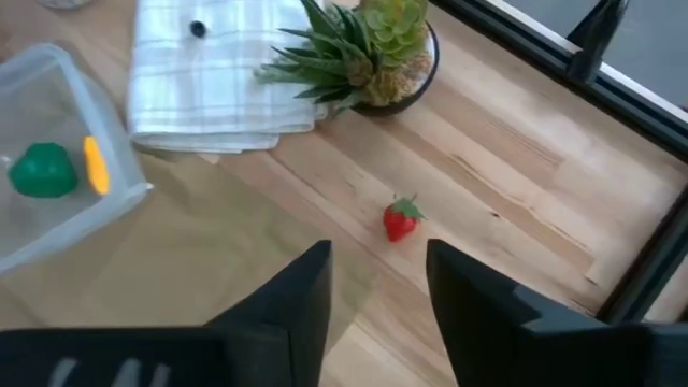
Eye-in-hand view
<question>The red strawberry seen at [400, 221], relative to the gripper: left side or right side?</question>
<answer>right</answer>
<question>How far ahead of the fingertips, along the gripper's axis, is the red strawberry seen at [400, 221]?</question>
<answer>20.0 centimetres</answer>
